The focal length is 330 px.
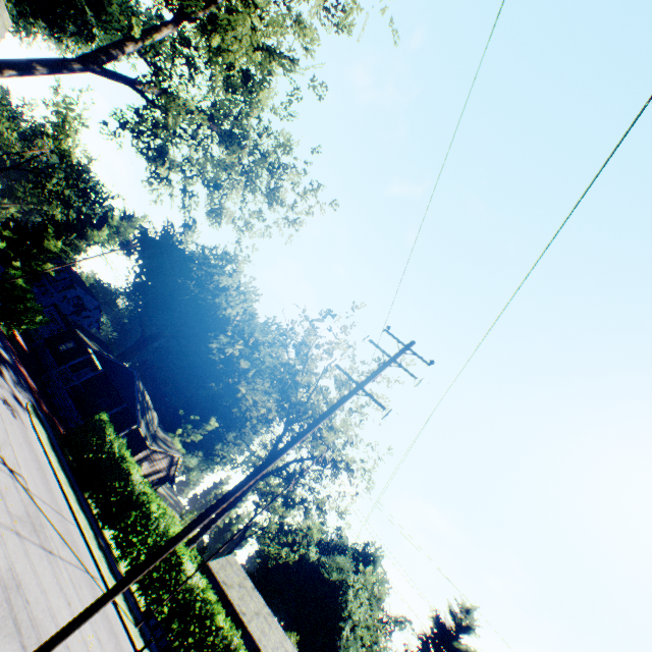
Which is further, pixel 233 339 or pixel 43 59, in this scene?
pixel 233 339

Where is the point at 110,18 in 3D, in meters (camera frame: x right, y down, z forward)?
(-22.49, -32.06, 34.03)

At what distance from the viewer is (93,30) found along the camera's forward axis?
3259cm

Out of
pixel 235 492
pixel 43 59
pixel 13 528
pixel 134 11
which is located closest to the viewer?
pixel 235 492

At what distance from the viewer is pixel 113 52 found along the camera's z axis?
12.5 meters

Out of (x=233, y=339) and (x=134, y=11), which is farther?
(x=233, y=339)

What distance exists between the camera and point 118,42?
12672mm

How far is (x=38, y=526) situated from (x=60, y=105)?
5801 cm

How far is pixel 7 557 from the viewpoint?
8211 mm

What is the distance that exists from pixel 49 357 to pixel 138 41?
125 feet

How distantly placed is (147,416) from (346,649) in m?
42.6

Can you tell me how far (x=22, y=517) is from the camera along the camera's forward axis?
10344mm

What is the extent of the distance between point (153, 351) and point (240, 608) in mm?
44827

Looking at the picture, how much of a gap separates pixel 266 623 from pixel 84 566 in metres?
24.1

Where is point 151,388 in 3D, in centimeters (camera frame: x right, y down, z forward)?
(-3403, 1220, 6350)

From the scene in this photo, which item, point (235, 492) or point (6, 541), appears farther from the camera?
point (6, 541)

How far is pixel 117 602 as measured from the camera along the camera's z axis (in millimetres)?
13727

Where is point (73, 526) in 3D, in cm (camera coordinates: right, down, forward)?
(-1128, 896, 1459)

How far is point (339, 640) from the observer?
47031mm

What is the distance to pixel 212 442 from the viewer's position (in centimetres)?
6562

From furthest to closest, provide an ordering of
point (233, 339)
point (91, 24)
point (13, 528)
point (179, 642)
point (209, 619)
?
point (233, 339) → point (91, 24) → point (209, 619) → point (179, 642) → point (13, 528)

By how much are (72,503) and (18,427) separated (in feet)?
14.7

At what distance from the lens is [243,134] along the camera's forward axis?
16781 millimetres
